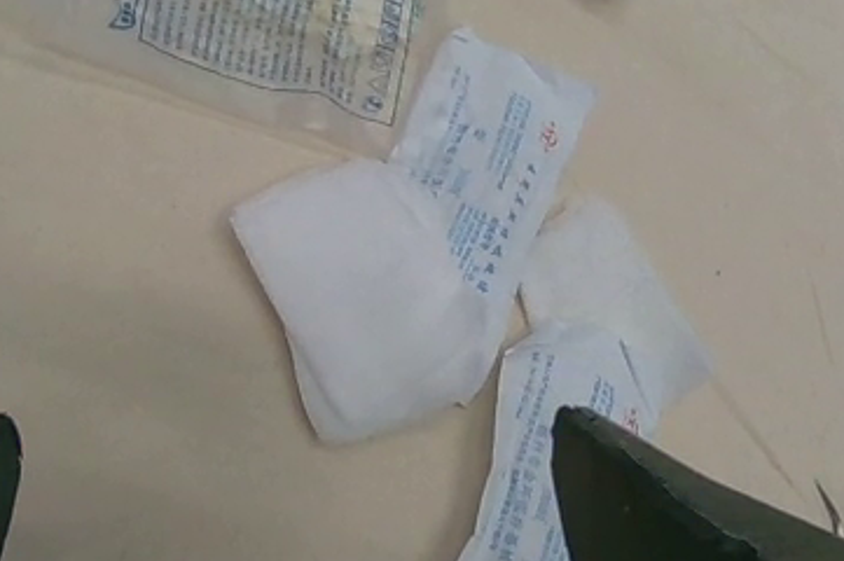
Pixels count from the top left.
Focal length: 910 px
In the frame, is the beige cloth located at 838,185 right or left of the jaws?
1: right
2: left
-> 1
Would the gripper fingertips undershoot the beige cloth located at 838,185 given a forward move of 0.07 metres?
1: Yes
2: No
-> 1
